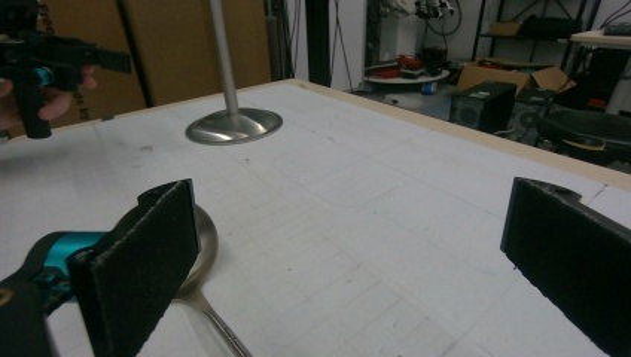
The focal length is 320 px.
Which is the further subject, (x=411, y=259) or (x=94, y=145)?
(x=94, y=145)

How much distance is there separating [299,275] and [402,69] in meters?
2.979

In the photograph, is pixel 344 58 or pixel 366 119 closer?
pixel 366 119

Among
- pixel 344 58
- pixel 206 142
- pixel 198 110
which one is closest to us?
pixel 206 142

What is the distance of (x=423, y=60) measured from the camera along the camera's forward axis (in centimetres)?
303.6

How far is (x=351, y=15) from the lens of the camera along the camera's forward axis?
2419mm

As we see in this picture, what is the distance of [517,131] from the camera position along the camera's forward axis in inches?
61.82

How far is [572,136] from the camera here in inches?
36.06

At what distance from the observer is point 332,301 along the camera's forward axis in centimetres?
21.0

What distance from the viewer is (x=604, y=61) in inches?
87.06

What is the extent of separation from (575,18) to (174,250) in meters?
3.262

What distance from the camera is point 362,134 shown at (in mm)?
455

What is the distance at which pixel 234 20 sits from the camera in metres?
1.837

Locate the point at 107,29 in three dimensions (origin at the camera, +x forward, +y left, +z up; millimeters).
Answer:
(1567, 1011, 728)

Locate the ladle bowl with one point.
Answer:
(206, 240)

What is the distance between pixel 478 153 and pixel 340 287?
0.267 metres

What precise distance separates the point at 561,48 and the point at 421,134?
2989mm

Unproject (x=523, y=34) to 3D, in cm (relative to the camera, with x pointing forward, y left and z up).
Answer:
(257.3, -166.8, 114.8)
